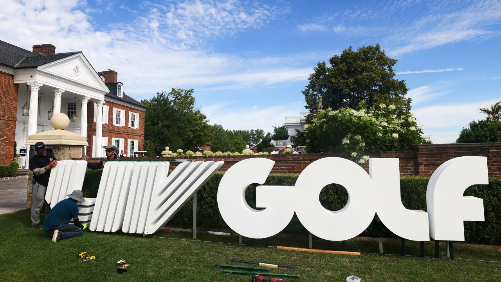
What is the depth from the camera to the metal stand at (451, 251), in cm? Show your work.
Edges: (450, 241), (451, 259)
Actual size across the line of sight ≈ 30.3 cm
Apparent size = √((451 - 450)² + (259 - 241)²) = 18 px
Focal length ≈ 280 px
Depth = focal length · actual size / apparent size = 280 · 30.3 / 18 = 471.3 cm
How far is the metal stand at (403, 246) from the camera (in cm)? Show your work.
Edges: (403, 238), (403, 256)
Actual size across the line of sight ≈ 30.1 cm
Apparent size = 256 - 238 = 18 px
Depth = focal length · actual size / apparent size = 280 · 30.1 / 18 = 468.2 cm
